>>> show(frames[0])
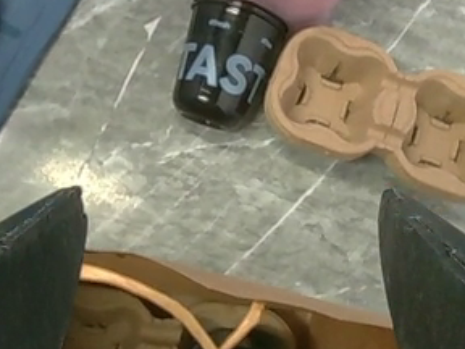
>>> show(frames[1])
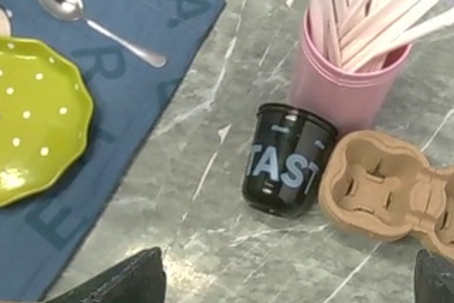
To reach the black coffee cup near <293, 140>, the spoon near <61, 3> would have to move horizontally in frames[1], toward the right.
